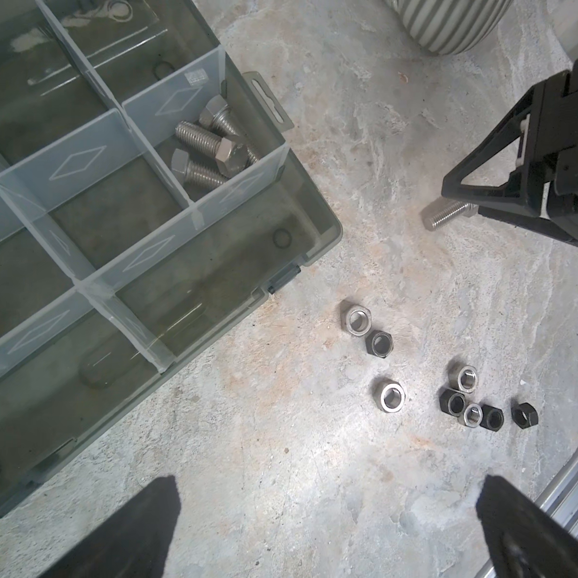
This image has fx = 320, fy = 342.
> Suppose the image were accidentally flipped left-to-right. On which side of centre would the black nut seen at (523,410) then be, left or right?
Left.
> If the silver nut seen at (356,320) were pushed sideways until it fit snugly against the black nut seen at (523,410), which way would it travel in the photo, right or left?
Right.
